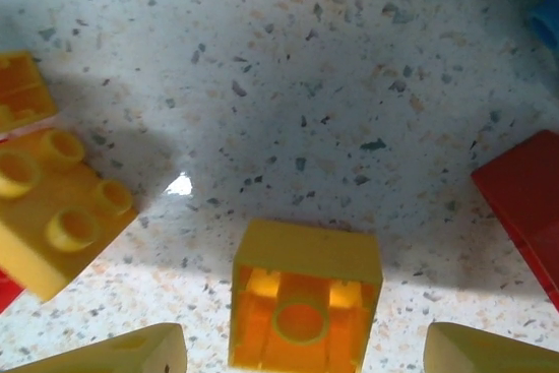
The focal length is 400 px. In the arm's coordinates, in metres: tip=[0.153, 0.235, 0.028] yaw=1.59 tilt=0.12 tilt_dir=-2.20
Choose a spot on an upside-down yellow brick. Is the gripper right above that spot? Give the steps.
Upside-down yellow brick: at (305, 303)
Going straight down, the gripper lands at: (304, 342)
Offset right in the picture ≈ -0.001 m
Offset up in the picture ≈ 0.009 m
Picture right, in the arm's axes = (cos(yaw), sin(yaw)) = (cos(1.59), sin(1.59)) = (-0.019, 1.000)
Picture up, in the arm's axes = (-sin(yaw), cos(yaw)) = (-1.000, -0.019)
Move = offset right × picture right + offset up × picture up = -0.001 × (-0.019, 1.000) + 0.009 × (-1.000, -0.019) = (-0.009, -0.001) m
Goal = tip + move = (0.153, 0.235) + (-0.009, -0.001) = (0.144, 0.234) m
Length of the move = √((-0.009)² + (-0.001)²) = 0.009 m
Lined up (within 0.02 m)? 0.009 < 0.02, so yes
